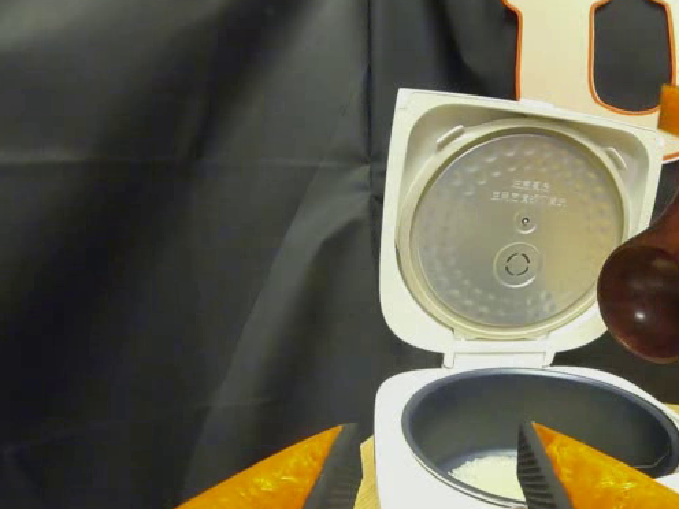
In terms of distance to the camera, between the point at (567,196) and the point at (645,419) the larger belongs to the point at (567,196).
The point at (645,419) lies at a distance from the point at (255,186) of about 59.3 cm.
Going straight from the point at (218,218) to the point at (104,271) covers 18.7 cm.
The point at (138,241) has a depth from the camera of 54.4 cm.
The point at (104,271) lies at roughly 51.6 cm from the camera.
